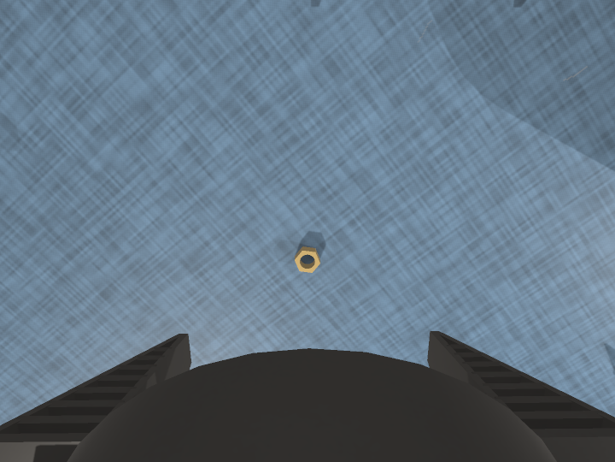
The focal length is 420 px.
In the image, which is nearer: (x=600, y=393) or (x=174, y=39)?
(x=174, y=39)

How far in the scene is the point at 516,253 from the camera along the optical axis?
0.596ft

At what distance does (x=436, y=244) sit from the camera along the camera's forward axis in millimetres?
181

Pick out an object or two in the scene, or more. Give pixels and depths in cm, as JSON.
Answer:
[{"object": "nut", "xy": [304, 266], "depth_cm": 18.1}]

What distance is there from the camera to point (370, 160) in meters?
0.169

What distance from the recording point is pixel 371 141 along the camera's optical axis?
16.7 cm

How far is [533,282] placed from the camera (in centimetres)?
18.6

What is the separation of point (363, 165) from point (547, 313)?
0.110m

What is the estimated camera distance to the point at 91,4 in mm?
153

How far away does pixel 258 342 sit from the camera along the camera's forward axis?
19.6 centimetres

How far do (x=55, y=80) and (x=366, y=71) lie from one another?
0.393ft

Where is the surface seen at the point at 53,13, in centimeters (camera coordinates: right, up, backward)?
(-9.3, 8.0, -15.3)

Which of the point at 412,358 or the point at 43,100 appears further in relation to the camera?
the point at 412,358

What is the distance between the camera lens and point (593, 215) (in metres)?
0.176

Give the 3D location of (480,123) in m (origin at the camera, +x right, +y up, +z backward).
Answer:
(0.068, 0.042, -0.165)

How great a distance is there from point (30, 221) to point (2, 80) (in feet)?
0.185

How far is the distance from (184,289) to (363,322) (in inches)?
3.27
